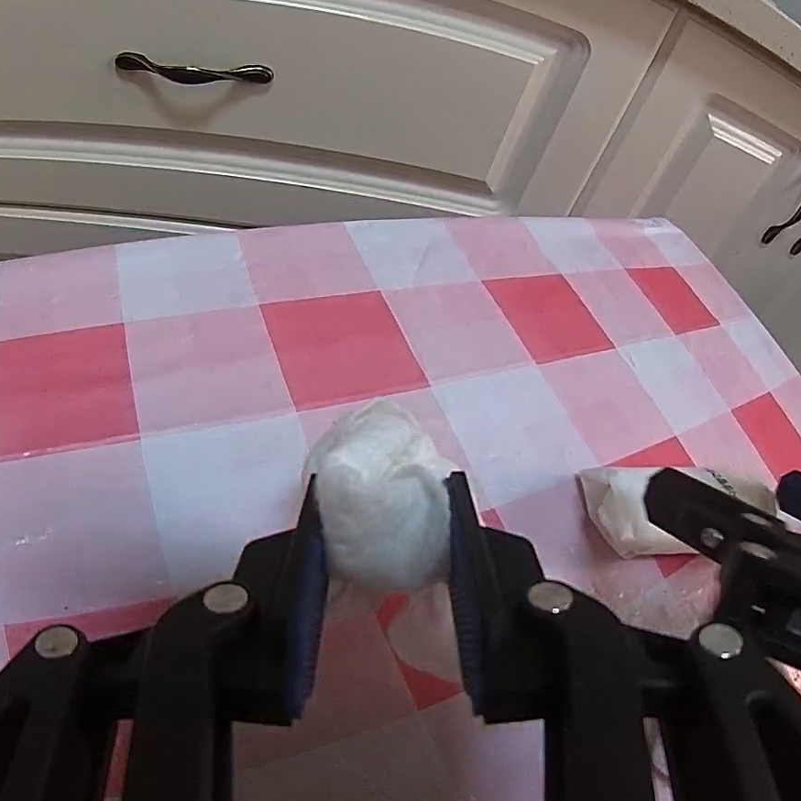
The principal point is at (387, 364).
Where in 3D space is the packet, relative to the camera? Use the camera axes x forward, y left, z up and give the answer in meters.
(0.187, -0.080, -0.057)
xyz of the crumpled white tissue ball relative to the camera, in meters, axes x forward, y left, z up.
(0.108, 0.002, -0.035)
